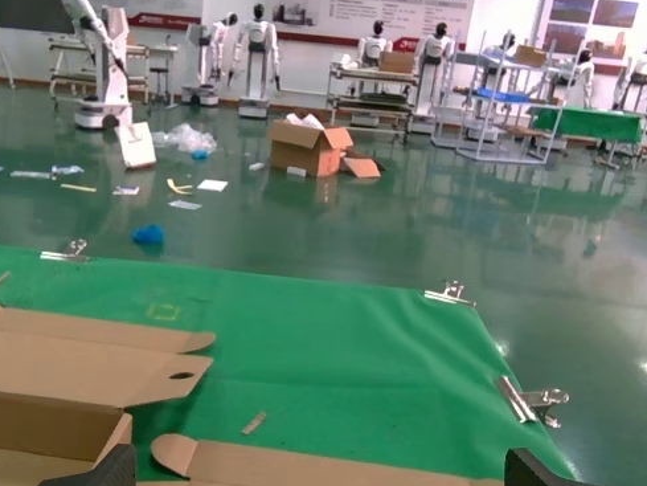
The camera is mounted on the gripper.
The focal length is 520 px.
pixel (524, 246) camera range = 3.38 meters
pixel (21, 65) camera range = 6.15 meters
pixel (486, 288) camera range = 2.78 meters
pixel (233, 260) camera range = 2.69 meters
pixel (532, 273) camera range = 2.99 meters
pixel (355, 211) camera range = 3.70 meters
